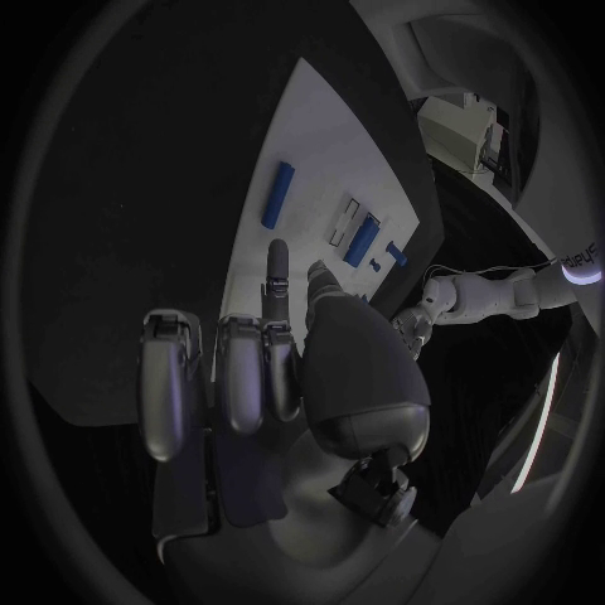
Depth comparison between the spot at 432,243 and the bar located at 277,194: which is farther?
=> the spot at 432,243
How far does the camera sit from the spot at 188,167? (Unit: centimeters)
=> about 10.0 centimeters
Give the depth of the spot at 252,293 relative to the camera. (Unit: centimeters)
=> about 19.3 centimeters
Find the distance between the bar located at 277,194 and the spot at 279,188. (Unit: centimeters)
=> about 0.5 centimeters
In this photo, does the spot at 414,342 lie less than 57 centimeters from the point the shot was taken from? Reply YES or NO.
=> YES
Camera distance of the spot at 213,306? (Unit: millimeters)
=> about 194 millimeters
